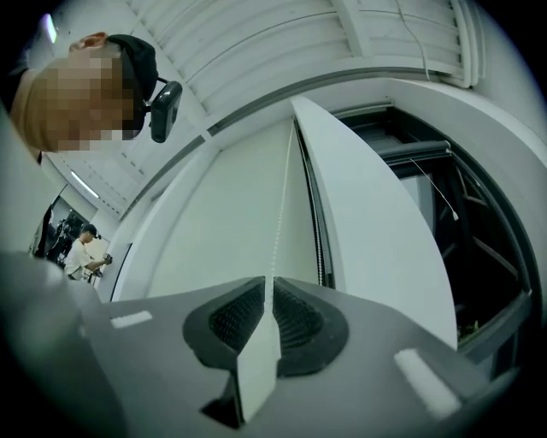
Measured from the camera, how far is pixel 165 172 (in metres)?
1.47

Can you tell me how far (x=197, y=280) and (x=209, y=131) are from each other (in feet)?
4.41

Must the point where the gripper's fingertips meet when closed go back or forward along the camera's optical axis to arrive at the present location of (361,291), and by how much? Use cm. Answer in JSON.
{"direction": "back", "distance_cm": 2.2}

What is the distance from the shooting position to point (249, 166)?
2.069ft

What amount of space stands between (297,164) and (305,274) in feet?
1.30

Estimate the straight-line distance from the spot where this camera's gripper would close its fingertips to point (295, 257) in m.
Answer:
0.19

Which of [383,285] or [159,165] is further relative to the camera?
[159,165]

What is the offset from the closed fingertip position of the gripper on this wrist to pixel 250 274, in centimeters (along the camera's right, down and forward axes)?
(-4.5, 9.0, 19.1)

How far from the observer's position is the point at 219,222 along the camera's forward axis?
464 millimetres

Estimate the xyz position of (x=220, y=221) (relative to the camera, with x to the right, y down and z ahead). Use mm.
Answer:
(-190, 25, 463)

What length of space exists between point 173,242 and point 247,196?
43.2 centimetres

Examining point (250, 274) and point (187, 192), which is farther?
point (187, 192)

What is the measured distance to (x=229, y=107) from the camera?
2.892 feet

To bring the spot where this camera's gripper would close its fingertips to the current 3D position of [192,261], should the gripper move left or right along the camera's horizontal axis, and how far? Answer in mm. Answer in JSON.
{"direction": "left", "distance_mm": 273}

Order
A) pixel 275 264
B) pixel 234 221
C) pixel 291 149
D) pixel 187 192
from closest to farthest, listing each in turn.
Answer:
pixel 275 264 < pixel 234 221 < pixel 291 149 < pixel 187 192

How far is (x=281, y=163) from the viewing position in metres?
0.53

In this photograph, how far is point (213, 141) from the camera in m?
1.06

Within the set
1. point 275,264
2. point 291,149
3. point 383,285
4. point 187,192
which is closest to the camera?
point 383,285

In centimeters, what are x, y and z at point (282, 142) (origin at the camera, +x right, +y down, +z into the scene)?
(5.7, -39.9, 65.0)

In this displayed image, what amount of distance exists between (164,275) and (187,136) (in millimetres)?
1337

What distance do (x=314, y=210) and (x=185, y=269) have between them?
47.7 cm

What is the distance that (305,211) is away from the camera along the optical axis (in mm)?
342

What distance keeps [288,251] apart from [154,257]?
66.8 centimetres

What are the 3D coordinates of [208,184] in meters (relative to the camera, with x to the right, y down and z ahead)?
(-0.398, -0.194, 0.746)

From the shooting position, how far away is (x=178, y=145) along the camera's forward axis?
115.6cm

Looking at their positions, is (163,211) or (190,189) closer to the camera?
(163,211)

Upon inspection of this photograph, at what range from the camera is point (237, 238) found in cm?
38.4
